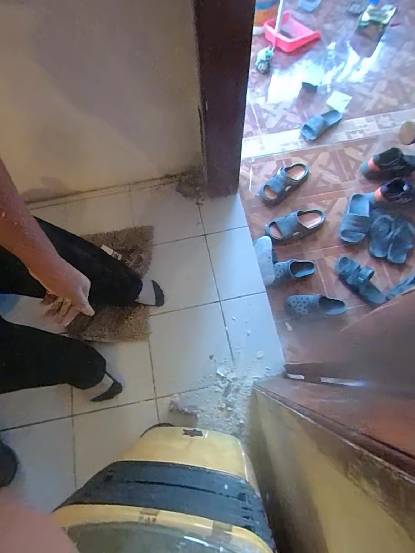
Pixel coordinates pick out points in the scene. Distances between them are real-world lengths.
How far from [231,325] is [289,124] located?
154.1 cm

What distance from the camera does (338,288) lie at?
133.7cm

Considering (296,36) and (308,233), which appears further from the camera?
(296,36)

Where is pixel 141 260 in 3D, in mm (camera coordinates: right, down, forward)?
(-281, -68, 1167)

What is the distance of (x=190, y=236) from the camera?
1.216 m

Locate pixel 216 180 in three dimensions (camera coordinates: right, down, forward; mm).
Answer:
(43, -457, 1301)

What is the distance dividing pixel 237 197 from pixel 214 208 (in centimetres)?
12.8

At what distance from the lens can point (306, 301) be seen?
1.247 meters

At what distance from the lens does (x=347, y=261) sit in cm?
134.4

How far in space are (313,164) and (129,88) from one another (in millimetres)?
1105

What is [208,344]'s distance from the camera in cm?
105.0

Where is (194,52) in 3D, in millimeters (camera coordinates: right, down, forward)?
(-35, -578, 708)

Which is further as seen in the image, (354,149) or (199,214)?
(354,149)

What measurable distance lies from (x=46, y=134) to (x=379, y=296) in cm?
165.4

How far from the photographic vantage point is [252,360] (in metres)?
1.020

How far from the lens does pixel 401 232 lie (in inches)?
54.74

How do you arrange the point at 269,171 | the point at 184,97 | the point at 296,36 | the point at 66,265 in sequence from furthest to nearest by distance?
the point at 296,36 → the point at 269,171 → the point at 184,97 → the point at 66,265

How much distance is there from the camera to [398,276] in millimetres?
1357

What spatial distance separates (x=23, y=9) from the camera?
708mm

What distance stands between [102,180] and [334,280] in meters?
1.209

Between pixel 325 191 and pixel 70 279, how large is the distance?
145.5 centimetres

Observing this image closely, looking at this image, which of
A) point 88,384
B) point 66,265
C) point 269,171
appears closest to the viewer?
point 66,265

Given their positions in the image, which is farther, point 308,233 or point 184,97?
point 308,233
